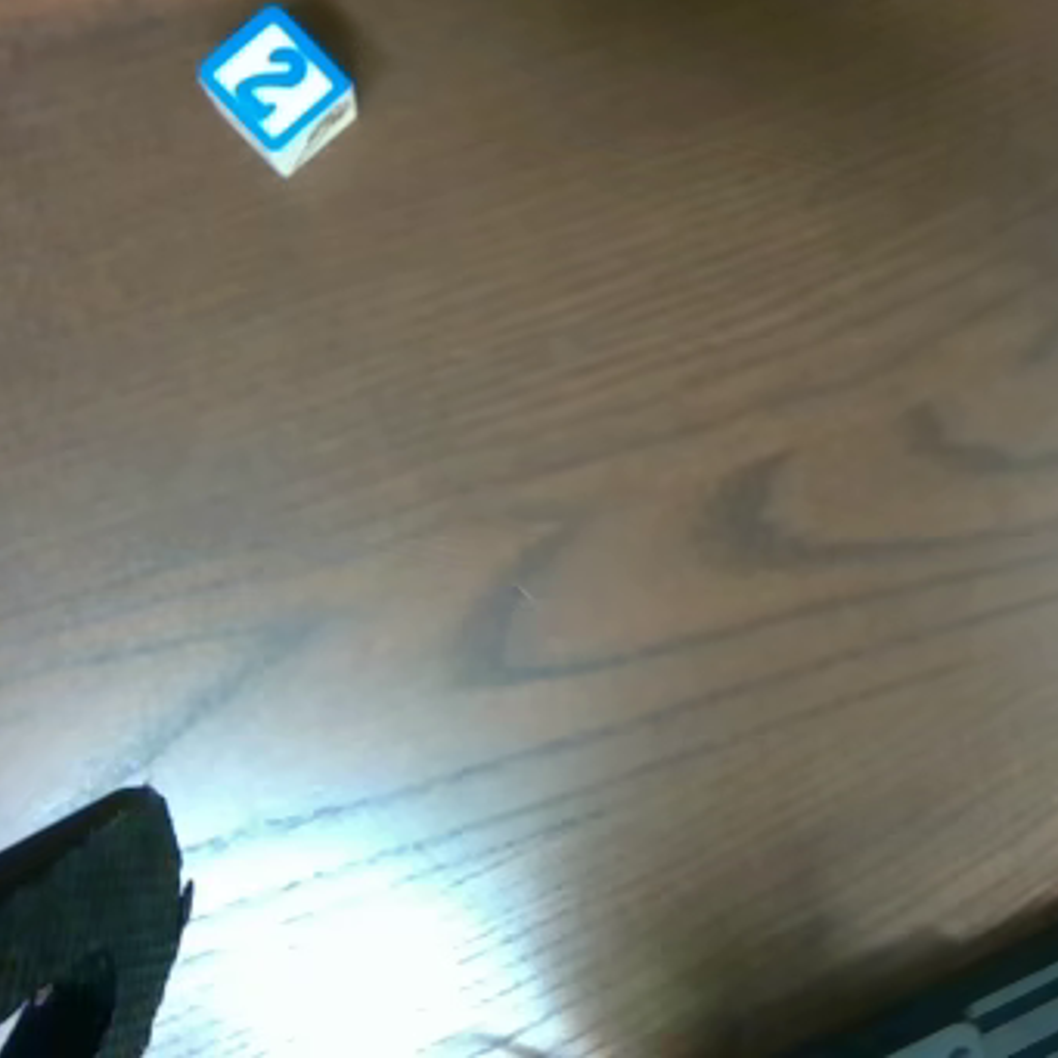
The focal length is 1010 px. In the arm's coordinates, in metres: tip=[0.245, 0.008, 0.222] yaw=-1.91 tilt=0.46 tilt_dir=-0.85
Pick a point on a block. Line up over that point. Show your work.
Block: pixel (277, 85)
Where the gripper would land: (483, 578)
Gap right in the picture ≈ -0.058 m
Gap up in the picture ≈ 0.138 m
Picture right, in the arm's axes = (cos(yaw), sin(yaw)) = (cos(-1.91), sin(-1.91)) = (-0.333, -0.943)
Picture up, in the arm's axes = (-sin(yaw), cos(yaw)) = (0.943, -0.333)
Move = gap right × picture right + gap up × picture up = -0.058 × (-0.333, -0.943) + 0.138 × (0.943, -0.333) = (0.149, 0.009) m
New position = tip + move = (0.245, 0.008) + (0.149, 0.009) = (0.394, 0.017) m
Length of the move = √(0.149² + 0.009²) = 0.149 m
Already lined up (within 0.02 m)? 0.149 ≥ 0.02, so no
